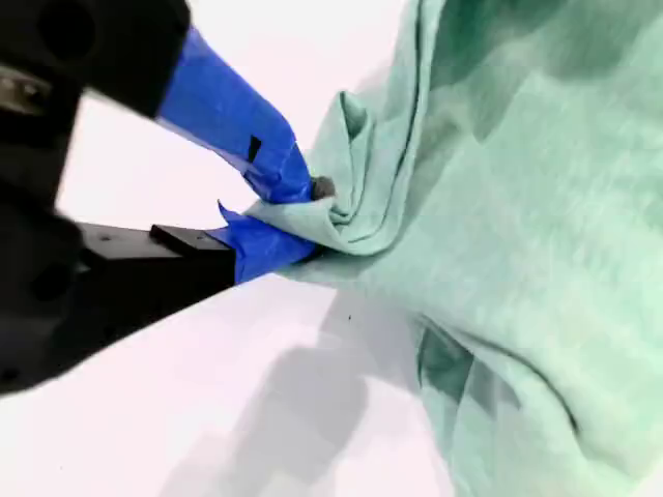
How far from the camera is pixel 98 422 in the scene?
0.735ft

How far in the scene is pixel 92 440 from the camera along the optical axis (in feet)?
0.72
